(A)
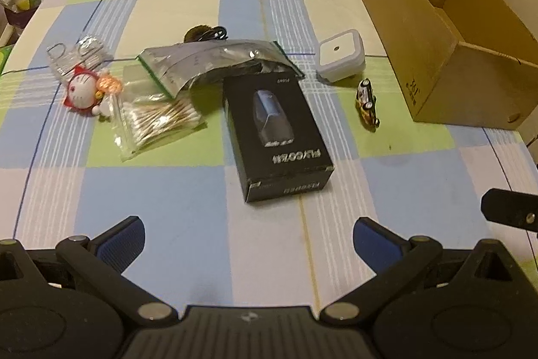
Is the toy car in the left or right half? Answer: right
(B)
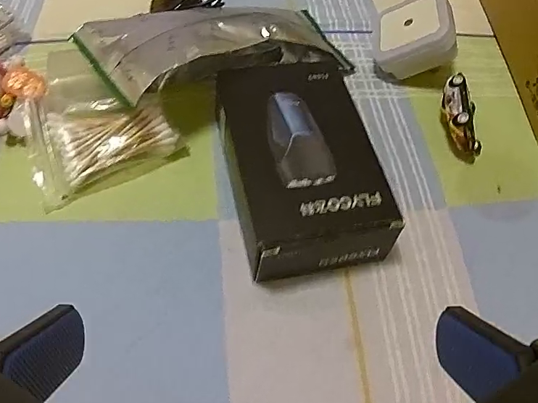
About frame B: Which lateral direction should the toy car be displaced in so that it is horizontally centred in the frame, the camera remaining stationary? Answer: left
